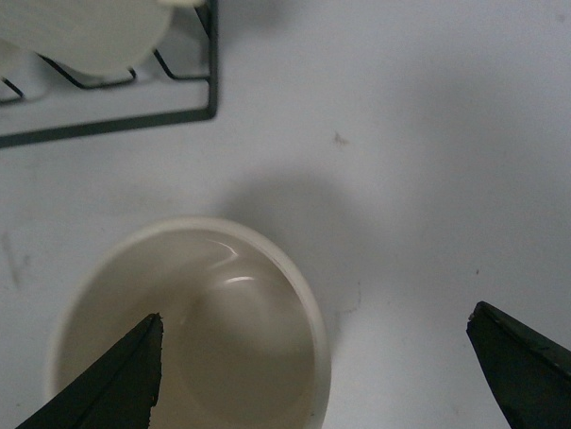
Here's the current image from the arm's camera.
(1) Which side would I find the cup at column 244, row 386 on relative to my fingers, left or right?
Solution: left
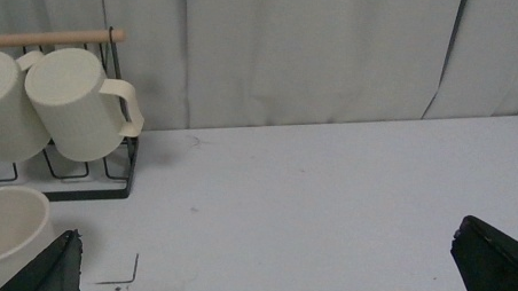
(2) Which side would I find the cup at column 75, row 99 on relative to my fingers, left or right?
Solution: left
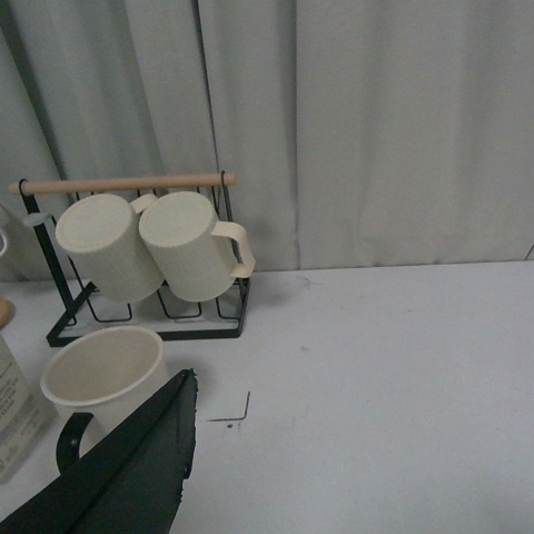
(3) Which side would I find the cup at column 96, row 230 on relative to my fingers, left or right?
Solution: left
